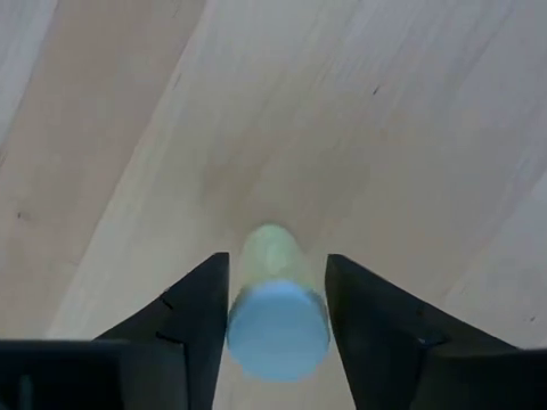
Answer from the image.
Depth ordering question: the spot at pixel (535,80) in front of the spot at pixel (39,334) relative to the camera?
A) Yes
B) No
A) Yes
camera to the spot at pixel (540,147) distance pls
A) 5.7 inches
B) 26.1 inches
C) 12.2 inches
A) 5.7 inches
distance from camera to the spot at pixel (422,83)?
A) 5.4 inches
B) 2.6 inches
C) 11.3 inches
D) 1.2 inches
A) 5.4 inches
